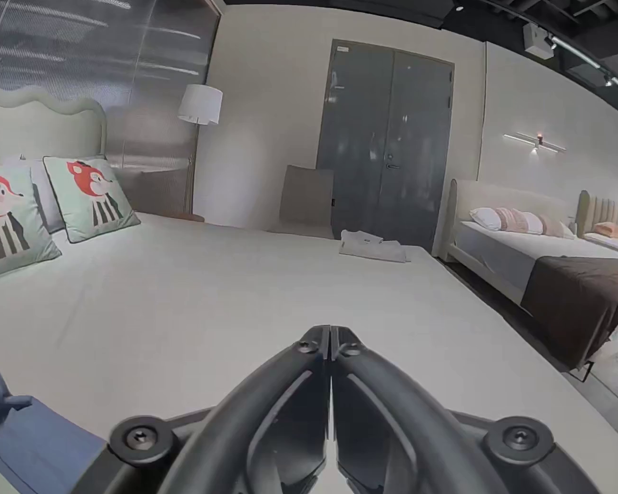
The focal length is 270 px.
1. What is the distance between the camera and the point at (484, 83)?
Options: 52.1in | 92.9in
92.9in
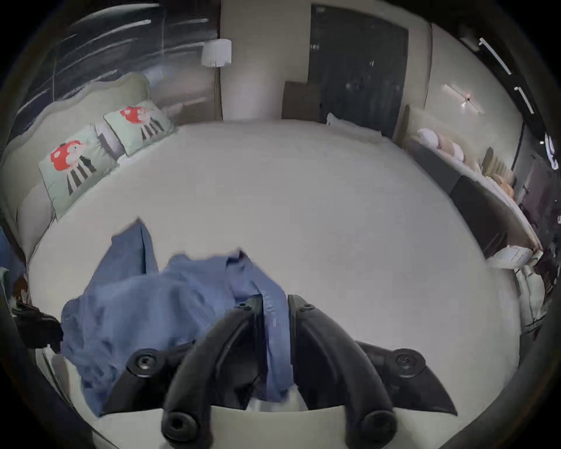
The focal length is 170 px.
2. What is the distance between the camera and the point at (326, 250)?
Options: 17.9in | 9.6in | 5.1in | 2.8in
9.6in
